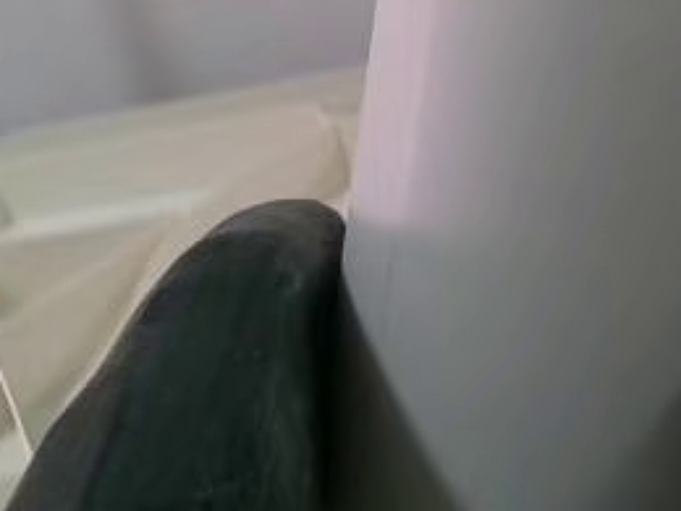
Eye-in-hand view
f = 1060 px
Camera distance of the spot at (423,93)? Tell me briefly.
That's 3 in.

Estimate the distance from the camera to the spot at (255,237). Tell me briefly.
3 in.

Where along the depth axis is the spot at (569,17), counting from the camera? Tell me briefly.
Estimated at 3 in.

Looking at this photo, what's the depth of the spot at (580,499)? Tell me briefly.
I'd say 3 in.

